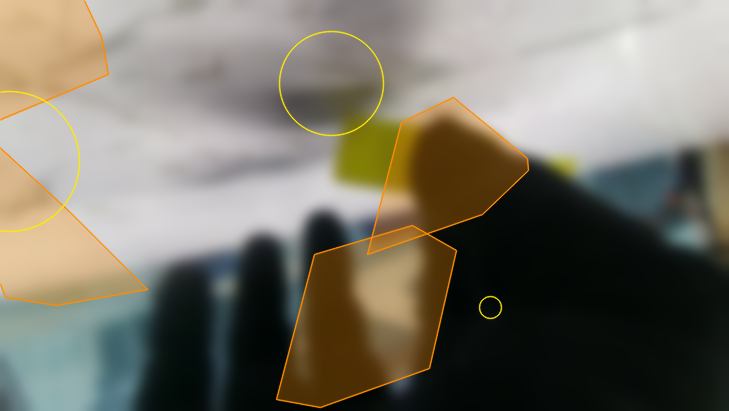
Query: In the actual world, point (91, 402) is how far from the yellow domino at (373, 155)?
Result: Around 47.9 cm, point to point.
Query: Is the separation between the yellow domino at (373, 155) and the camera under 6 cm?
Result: nope
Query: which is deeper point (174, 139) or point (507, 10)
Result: Point (174, 139), by depth.
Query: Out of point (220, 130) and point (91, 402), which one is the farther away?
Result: point (91, 402)
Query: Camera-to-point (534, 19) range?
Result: Approximately 8.9 cm.
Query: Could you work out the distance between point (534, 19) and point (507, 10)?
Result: I get 1.1 cm.
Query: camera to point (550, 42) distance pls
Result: That's 10.3 cm.
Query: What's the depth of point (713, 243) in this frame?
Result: About 93.6 cm.
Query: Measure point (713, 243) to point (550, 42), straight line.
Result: My estimate is 118.6 cm.
